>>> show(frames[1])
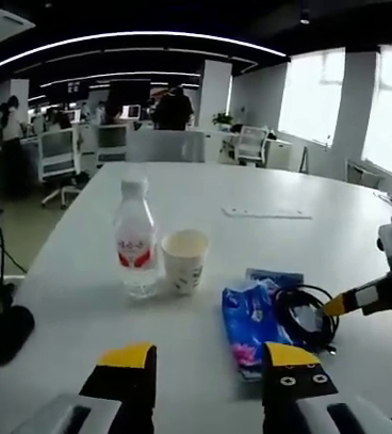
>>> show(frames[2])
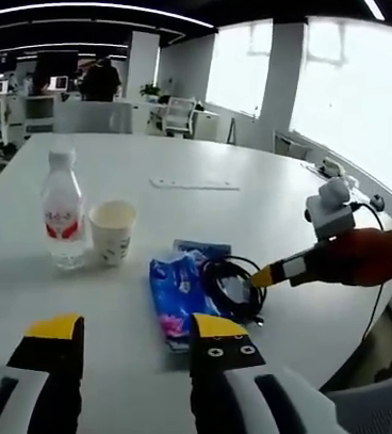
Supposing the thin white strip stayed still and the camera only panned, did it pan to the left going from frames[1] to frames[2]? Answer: no
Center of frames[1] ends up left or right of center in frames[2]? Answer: left
